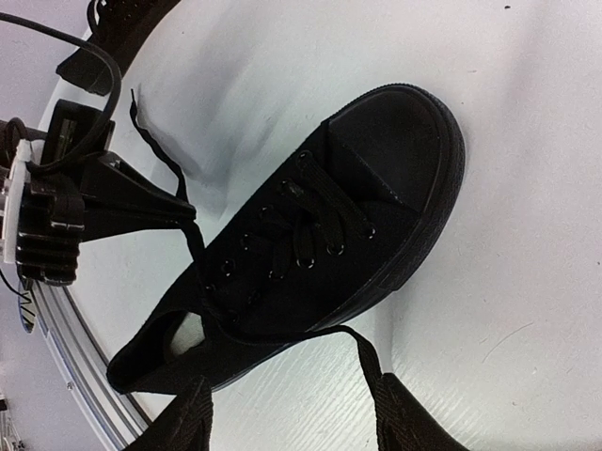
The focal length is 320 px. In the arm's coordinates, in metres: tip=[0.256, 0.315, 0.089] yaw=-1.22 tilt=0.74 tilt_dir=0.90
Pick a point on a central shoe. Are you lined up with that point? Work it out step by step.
Central shoe: pixel (348, 218)
Going straight down, the gripper lands at: (365, 338)
Offset right in the picture ≈ 0.003 m
Offset up in the picture ≈ 0.062 m
Picture right, in the arm's axes = (cos(yaw), sin(yaw)) = (cos(-1.22), sin(-1.22)) = (0.344, -0.939)
Picture up, in the arm's axes = (-sin(yaw), cos(yaw)) = (0.939, 0.344)
Move = offset right × picture right + offset up × picture up = 0.003 × (0.344, -0.939) + 0.062 × (0.939, 0.344) = (0.059, 0.019) m
New position = tip + move = (0.256, 0.315) + (0.059, 0.019) = (0.315, 0.334) m
Length of the move = √(0.059² + 0.019²) = 0.062 m
Lined up (within 0.02 m)? 0.062 ≥ 0.02, so no
